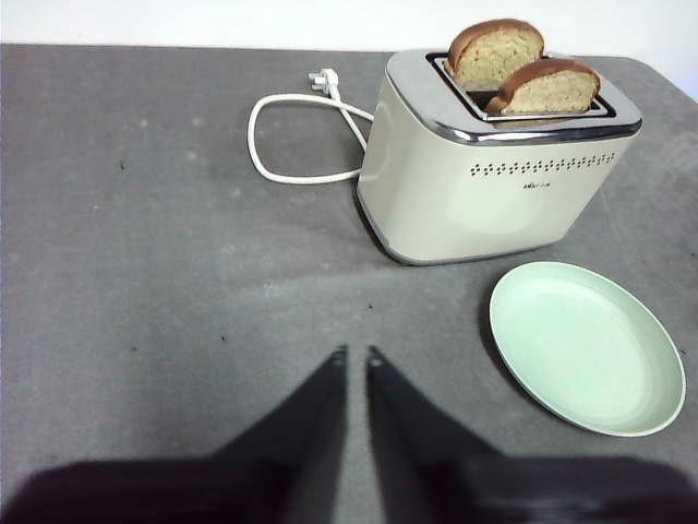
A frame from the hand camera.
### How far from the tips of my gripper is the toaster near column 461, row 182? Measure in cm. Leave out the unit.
33.7

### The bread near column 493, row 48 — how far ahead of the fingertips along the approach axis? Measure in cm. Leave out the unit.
39.7

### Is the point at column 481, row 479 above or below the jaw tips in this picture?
Below

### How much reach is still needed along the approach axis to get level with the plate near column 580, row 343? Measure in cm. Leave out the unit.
33.4

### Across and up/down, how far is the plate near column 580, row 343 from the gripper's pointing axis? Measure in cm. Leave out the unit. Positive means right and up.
(23.0, -18.5)

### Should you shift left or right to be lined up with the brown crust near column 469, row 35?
right

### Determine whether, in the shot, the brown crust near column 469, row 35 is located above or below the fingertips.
Above

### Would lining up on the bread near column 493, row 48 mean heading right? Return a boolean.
True

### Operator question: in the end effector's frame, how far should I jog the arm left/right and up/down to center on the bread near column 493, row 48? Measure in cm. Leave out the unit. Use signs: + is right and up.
(12.9, 9.7)

